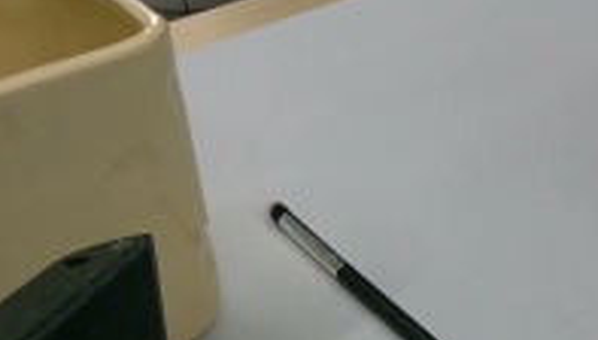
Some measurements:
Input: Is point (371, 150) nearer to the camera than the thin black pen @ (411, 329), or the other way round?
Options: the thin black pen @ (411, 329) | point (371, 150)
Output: the thin black pen @ (411, 329)
